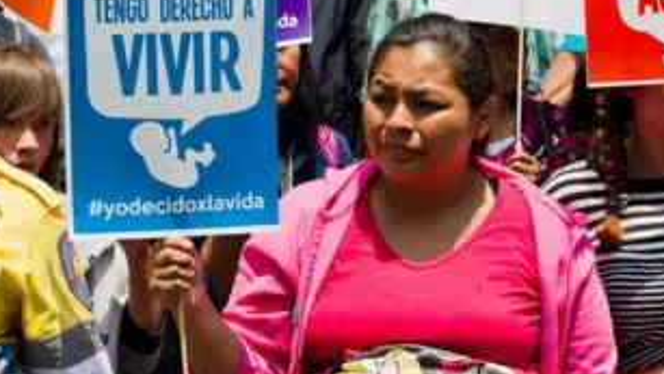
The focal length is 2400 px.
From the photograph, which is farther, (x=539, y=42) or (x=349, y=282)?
(x=539, y=42)

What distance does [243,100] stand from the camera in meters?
4.70

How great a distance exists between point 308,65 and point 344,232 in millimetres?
1771

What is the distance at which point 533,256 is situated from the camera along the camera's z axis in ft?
15.7

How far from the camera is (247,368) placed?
4663 millimetres

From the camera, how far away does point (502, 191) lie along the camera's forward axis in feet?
16.1

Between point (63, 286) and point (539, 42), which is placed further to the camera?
point (539, 42)

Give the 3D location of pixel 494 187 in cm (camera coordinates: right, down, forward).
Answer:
(33, 0, 493)

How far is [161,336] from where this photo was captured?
5280 mm

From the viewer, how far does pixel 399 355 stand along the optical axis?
4.67m

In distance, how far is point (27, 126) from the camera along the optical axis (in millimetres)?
5638

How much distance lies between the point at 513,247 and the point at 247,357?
578mm

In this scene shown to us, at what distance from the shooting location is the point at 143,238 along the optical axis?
472 cm

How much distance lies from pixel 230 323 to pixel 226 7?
0.63 meters

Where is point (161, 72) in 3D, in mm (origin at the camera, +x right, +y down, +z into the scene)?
(-331, -222, 4668)

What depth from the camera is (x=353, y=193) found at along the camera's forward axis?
4.86 m

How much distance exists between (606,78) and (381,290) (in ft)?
2.63

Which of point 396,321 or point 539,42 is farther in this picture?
point 539,42

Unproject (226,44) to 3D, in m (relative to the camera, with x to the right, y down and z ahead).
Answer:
(-0.21, -0.28, 4.70)

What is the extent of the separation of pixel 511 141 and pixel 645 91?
0.87 metres

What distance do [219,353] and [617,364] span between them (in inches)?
37.7
